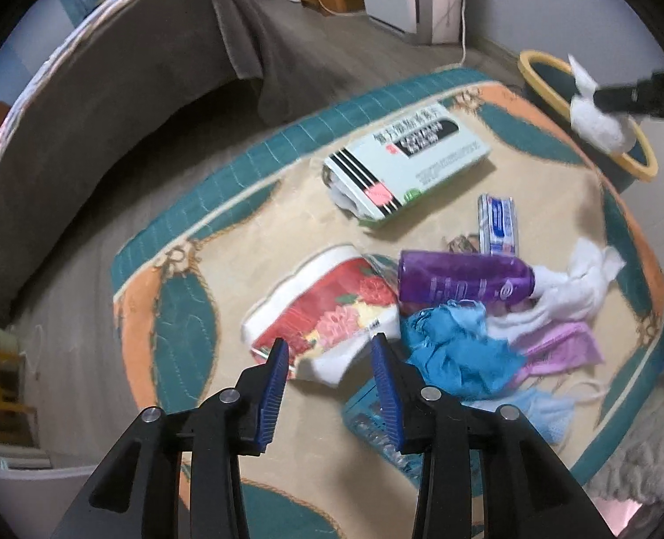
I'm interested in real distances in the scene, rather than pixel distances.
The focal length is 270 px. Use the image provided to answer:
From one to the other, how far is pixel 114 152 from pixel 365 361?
0.767 metres

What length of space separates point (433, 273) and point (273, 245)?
0.116m

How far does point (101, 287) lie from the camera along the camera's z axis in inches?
20.57

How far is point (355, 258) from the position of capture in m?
0.160

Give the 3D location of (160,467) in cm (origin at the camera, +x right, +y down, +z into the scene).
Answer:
(-4.7, 5.3, 4.7)

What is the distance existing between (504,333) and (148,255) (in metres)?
0.280

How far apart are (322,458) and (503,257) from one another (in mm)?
171

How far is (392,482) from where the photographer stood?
127mm

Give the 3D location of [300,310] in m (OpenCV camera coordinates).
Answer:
(-0.018, 0.023, 0.152)

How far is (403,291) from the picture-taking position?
0.150 m

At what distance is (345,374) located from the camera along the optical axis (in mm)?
159

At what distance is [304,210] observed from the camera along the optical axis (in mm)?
204

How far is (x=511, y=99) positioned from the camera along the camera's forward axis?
0.703ft

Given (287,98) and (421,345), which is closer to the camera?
(421,345)

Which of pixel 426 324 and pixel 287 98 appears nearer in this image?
pixel 426 324

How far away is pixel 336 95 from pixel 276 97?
0.161 m

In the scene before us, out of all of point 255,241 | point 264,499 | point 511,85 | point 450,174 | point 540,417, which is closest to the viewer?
point 540,417

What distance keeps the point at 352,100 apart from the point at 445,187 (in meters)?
0.131

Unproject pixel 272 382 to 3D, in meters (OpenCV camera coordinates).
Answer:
(-0.021, 0.039, 0.086)

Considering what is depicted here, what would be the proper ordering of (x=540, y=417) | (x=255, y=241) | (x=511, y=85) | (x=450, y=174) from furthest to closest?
(x=511, y=85) → (x=255, y=241) → (x=450, y=174) → (x=540, y=417)

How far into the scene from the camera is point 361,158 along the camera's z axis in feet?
0.626

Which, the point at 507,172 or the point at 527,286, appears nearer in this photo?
the point at 527,286

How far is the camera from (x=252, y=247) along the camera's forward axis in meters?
0.200
